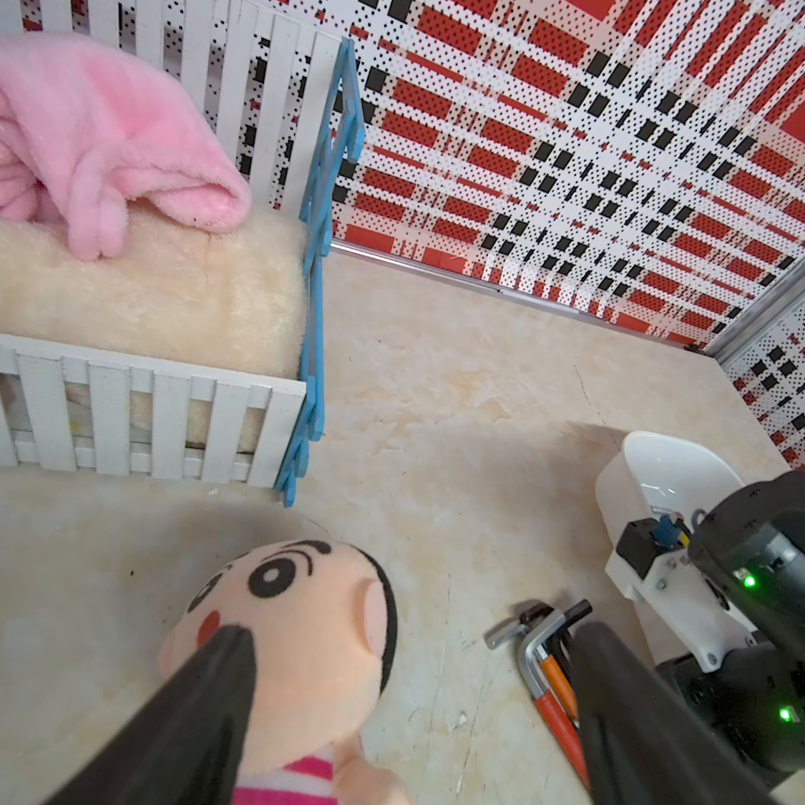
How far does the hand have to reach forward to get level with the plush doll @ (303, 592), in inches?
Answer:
~3.5 inches.
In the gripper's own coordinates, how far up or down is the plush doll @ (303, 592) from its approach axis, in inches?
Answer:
Down 3.4 inches.
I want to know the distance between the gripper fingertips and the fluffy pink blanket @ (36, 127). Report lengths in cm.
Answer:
~29.6 centimetres.
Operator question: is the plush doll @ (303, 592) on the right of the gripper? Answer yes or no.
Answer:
No.
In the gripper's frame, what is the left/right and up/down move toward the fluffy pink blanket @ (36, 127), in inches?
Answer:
Left 7.5 inches, up 3.4 inches.
